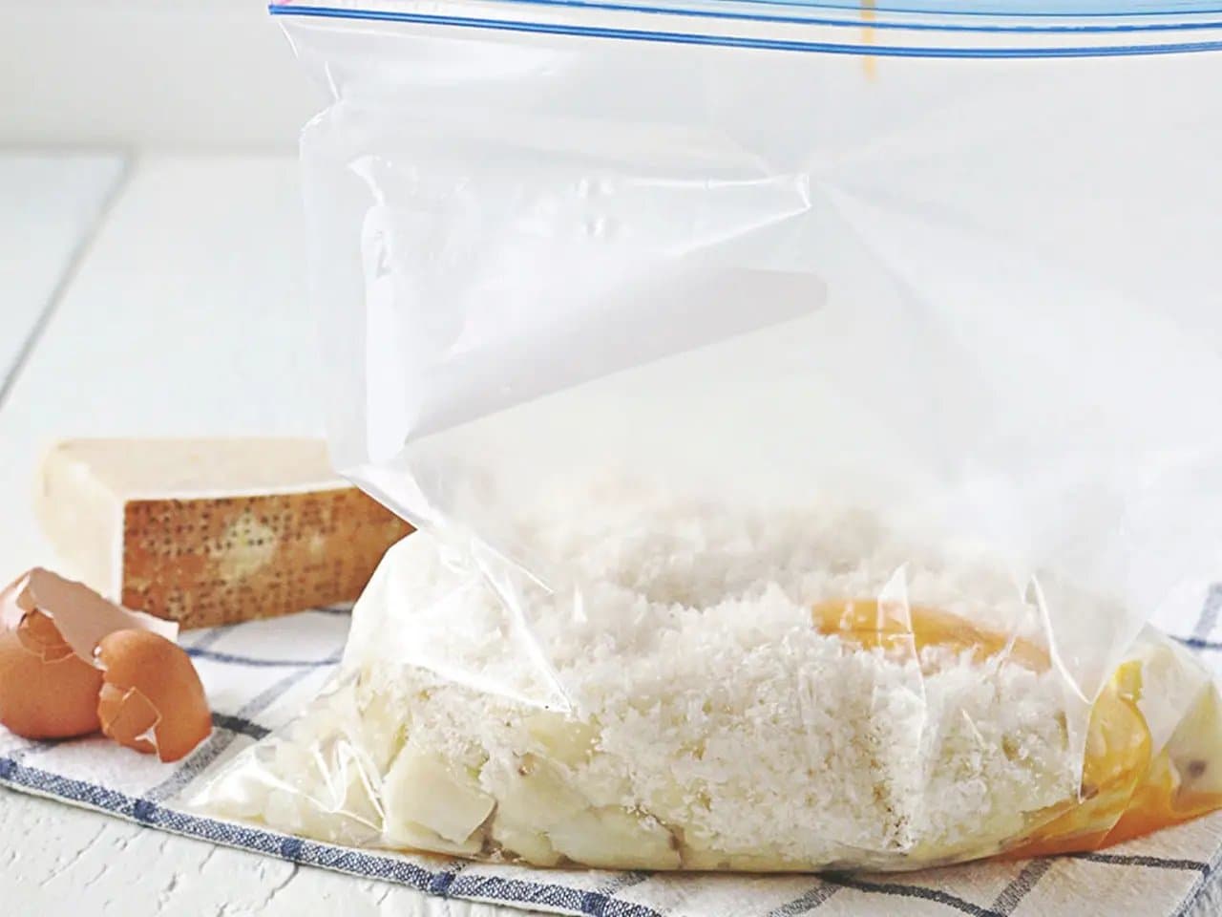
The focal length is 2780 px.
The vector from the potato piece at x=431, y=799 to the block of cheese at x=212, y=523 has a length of 18.3 cm.
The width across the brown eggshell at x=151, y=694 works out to 4.4 cm.
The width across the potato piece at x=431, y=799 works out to 3.1 cm.
